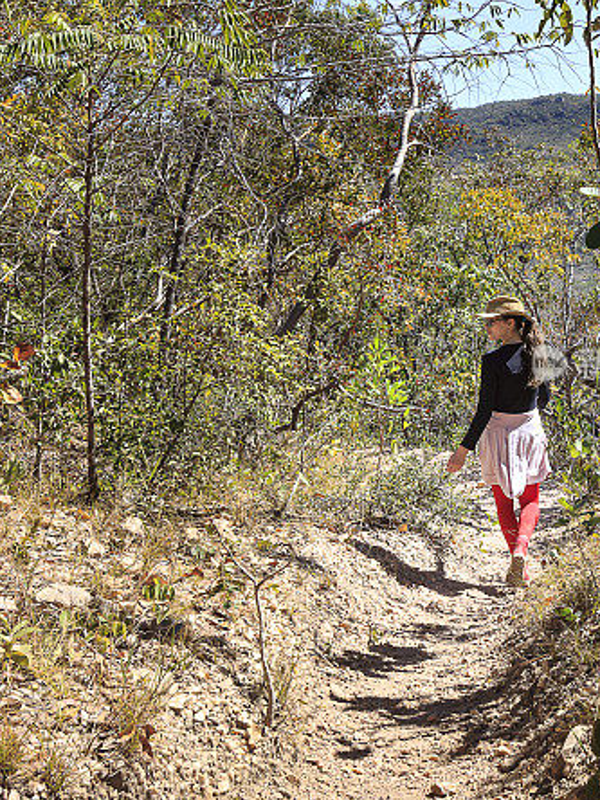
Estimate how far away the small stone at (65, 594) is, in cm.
468.0
